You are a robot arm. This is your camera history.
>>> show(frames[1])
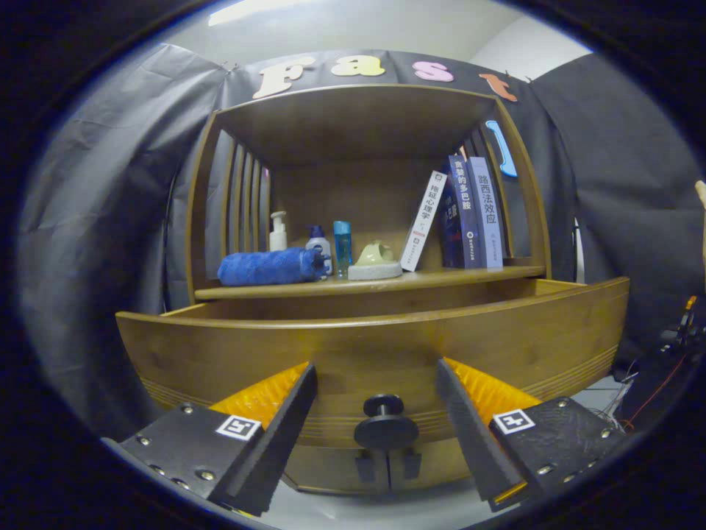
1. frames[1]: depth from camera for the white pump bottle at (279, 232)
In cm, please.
~56.8 centimetres
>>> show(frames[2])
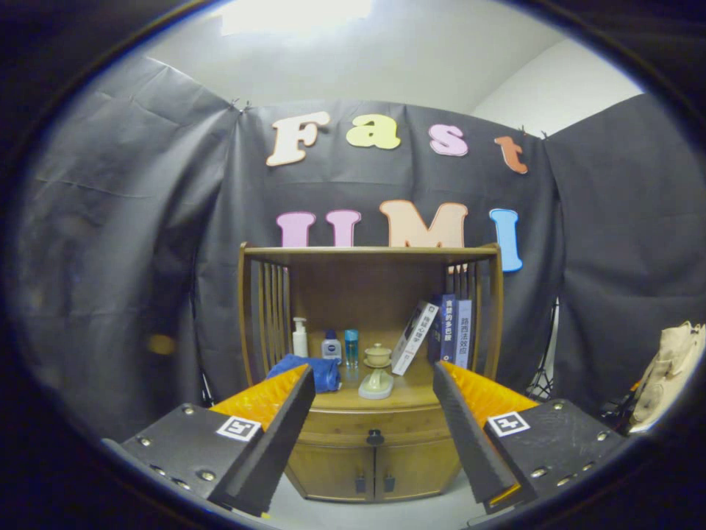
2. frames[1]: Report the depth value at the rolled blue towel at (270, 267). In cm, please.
~35.4 centimetres
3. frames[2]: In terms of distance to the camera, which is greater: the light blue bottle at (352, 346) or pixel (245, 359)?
the light blue bottle at (352, 346)
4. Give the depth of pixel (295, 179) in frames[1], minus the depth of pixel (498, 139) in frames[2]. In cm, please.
-29.6 centimetres
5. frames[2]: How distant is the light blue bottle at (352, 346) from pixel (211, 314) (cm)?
~52.2 centimetres
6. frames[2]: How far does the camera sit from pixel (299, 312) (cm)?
~80.2 centimetres
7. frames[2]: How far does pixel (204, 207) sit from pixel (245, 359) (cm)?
~68.7 centimetres
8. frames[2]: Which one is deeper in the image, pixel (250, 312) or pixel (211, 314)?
pixel (211, 314)
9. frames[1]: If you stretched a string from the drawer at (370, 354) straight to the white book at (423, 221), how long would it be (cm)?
~39.0 centimetres
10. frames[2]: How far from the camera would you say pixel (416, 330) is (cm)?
~61.4 centimetres
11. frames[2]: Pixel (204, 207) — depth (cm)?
~78.4 centimetres
